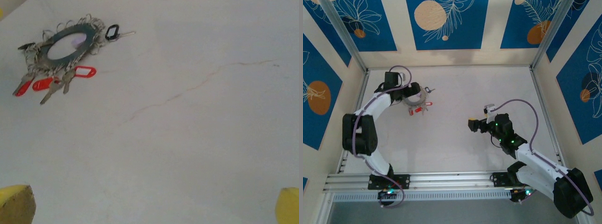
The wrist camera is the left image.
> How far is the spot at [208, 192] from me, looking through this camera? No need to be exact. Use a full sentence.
The distance between the camera and the spot at [208, 192] comes out to 23 cm.
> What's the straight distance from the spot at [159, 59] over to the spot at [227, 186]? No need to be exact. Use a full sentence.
Measured point to point, the spot at [159, 59] and the spot at [227, 186] are 22 cm apart.
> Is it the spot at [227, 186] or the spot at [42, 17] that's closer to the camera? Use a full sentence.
Of the spot at [42, 17] and the spot at [227, 186], the one nearer the lens is the spot at [227, 186].
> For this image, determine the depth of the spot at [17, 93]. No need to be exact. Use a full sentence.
Along the camera's viewing axis, the spot at [17, 93] is 42 cm out.
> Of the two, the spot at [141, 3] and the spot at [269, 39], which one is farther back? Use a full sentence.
Between the spot at [141, 3] and the spot at [269, 39], the greater distance from the camera belongs to the spot at [141, 3].
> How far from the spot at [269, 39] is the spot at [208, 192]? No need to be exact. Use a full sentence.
The distance separating the spot at [208, 192] and the spot at [269, 39] is roughly 23 cm.
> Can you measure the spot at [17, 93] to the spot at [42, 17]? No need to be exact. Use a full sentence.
The distance separating the spot at [17, 93] and the spot at [42, 17] is roughly 27 cm.
